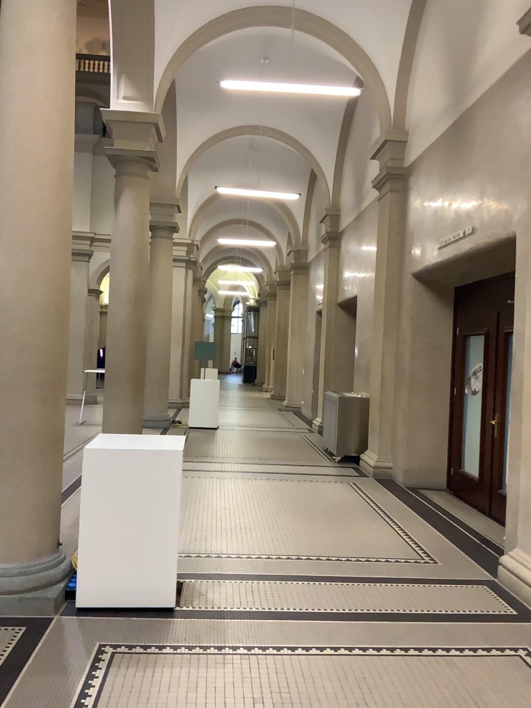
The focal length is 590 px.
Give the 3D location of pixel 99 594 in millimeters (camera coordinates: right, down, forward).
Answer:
(-1001, 1508, 3582)

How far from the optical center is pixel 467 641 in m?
3.39

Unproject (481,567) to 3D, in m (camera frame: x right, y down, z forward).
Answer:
(1.71, 1.74, 4.65)

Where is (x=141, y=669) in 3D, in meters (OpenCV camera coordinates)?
(-0.62, 1.63, 2.97)

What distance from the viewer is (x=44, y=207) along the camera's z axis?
12.1 ft

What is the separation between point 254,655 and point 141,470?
1238mm

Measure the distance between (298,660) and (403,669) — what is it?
0.55 metres

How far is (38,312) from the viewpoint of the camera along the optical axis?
12.1ft

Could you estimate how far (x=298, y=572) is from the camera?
14.1ft

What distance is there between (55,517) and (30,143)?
2.37 metres

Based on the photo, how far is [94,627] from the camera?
3.36m

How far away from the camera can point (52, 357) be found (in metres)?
3.76

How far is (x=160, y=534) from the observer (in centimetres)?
362

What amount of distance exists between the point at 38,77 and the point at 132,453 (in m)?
2.40

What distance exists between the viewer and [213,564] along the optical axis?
14.4 feet

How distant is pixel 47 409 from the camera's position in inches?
148
